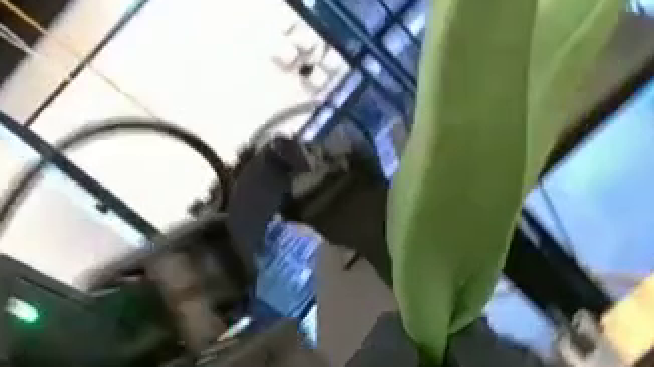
<question>What depth does the camera see the spot at pixel (624, 187) at?</question>
<answer>2.39 m</answer>
<question>As seen in the photo, which lies farther from the camera: the spot at pixel (390, 83) or the spot at pixel (472, 35)?</question>
<answer>the spot at pixel (390, 83)</answer>
<question>Can you tell me which is farther away, the spot at pixel (113, 99) or the spot at pixel (317, 219)?</question>
<answer>the spot at pixel (113, 99)</answer>
